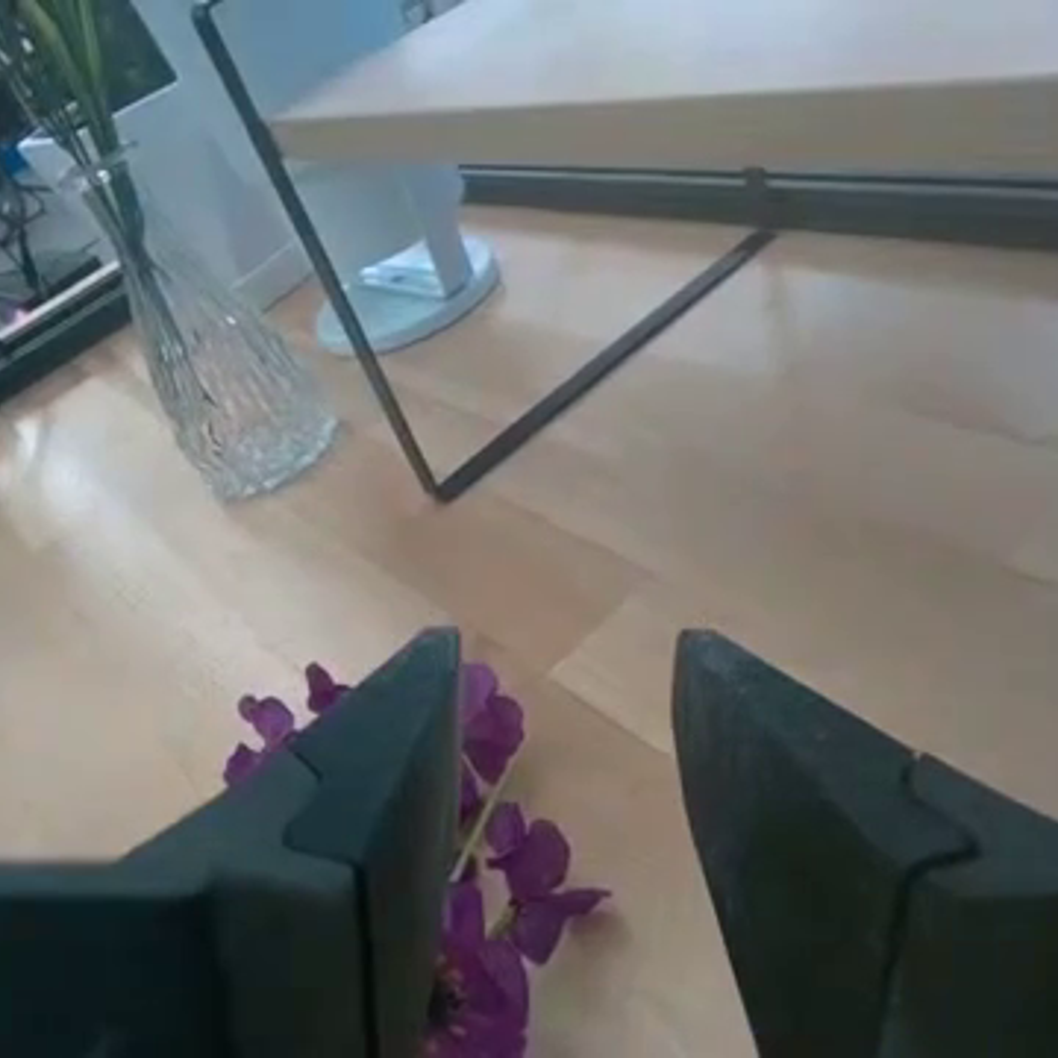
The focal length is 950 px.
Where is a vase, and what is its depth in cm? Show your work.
Pixel: (236, 392)
Endpoints: (67, 174), (293, 475)
Apparent size = √((293 - 67)² + (475 - 174)²) = 376 px
True size ≈ 15.0 cm
Depth = focal length × true size / apparent size = 950 × 15.0 / 376 = 37.9 cm
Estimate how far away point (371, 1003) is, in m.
0.066
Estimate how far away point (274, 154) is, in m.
0.283
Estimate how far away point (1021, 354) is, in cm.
30.5
